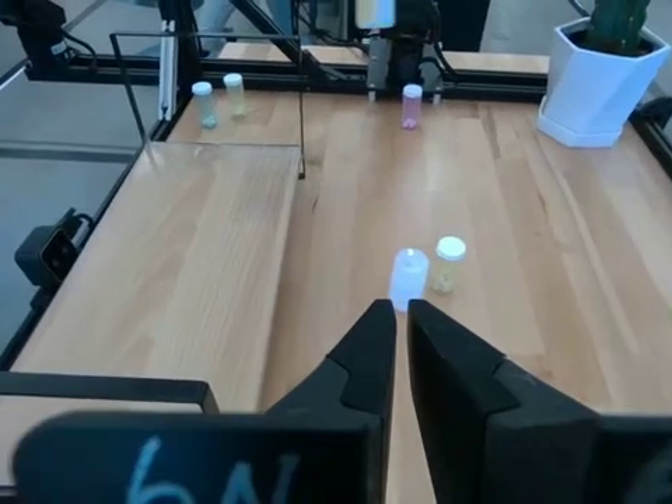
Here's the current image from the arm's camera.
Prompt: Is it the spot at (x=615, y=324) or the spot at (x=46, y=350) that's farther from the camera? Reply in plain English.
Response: The spot at (x=615, y=324), I'd say.

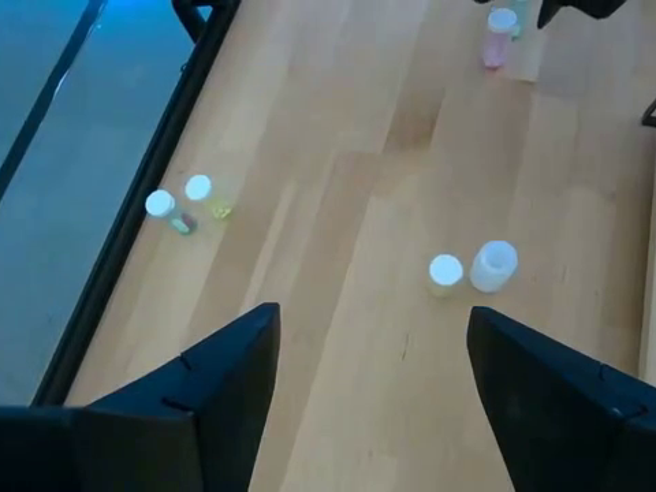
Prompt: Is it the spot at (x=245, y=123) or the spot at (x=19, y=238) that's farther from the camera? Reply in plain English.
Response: The spot at (x=19, y=238), I'd say.

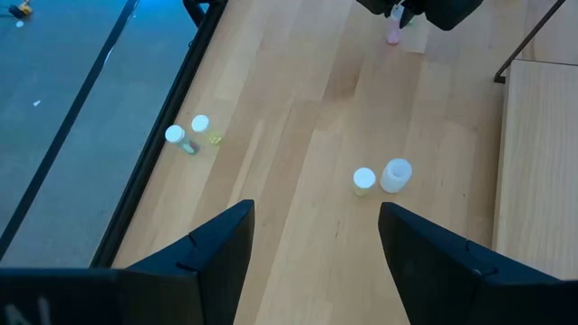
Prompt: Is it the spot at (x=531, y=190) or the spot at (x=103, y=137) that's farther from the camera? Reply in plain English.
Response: The spot at (x=103, y=137), I'd say.

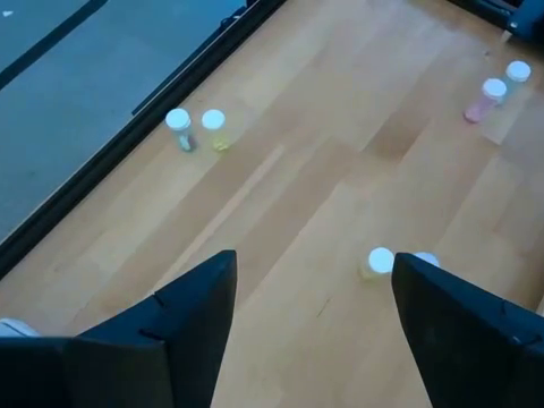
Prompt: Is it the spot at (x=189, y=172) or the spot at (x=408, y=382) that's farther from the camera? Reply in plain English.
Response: The spot at (x=189, y=172), I'd say.

